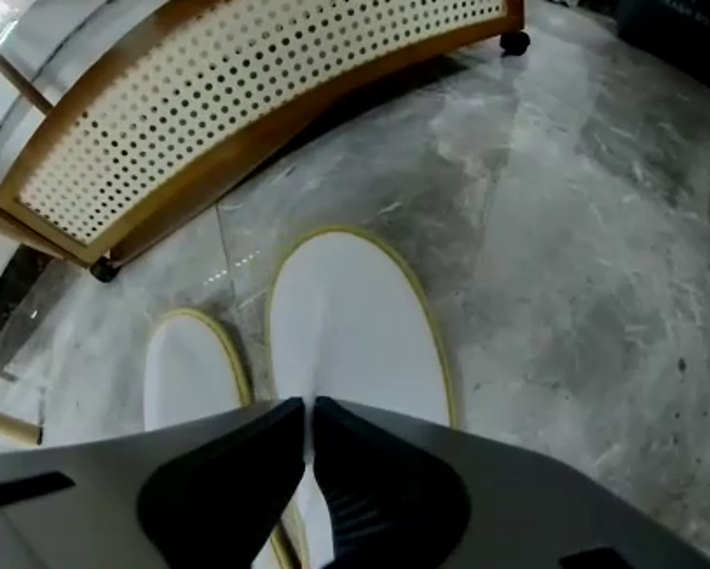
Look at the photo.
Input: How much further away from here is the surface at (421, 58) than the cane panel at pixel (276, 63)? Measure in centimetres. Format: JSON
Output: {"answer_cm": 4.3}
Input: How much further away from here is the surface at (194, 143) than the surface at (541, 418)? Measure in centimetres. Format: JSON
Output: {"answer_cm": 7.3}
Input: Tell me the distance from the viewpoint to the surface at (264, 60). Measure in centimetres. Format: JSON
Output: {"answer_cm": 17.2}
